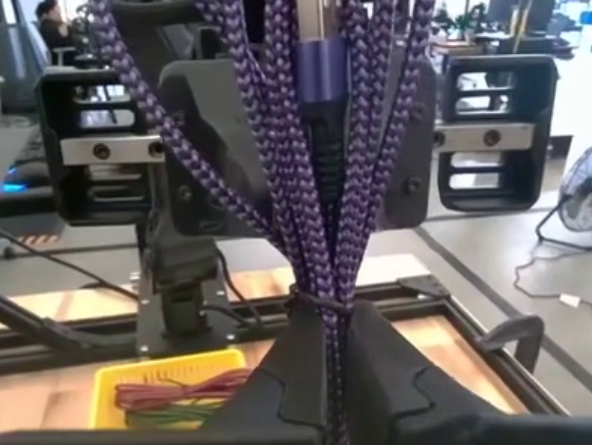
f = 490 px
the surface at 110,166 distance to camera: 181 mm.
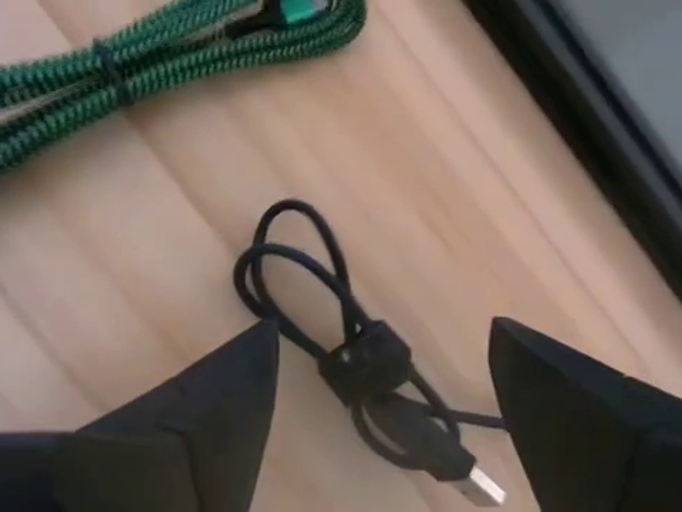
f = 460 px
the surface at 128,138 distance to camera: 145 mm.
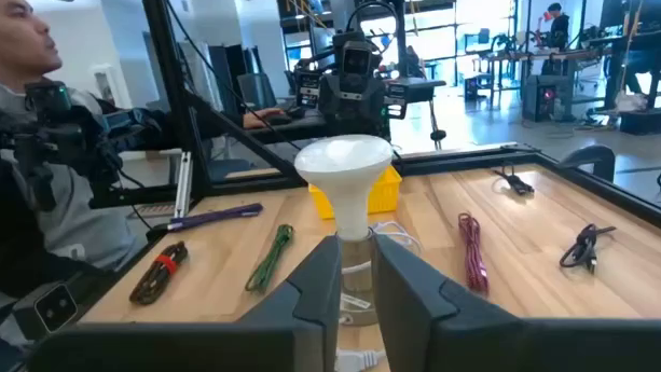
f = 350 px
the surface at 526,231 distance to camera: 480 mm.
